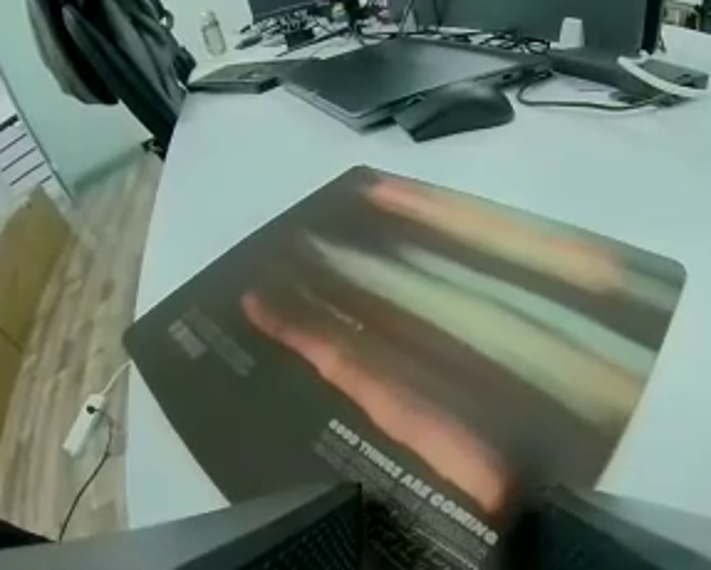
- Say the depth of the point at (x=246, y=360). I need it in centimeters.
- 17.3cm.
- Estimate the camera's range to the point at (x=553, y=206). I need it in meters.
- 0.200m.
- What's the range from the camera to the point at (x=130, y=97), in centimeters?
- 58.5cm.
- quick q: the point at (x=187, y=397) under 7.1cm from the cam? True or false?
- False.
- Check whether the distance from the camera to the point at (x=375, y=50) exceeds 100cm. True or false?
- False.
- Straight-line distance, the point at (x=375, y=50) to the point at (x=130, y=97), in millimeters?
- 415mm.
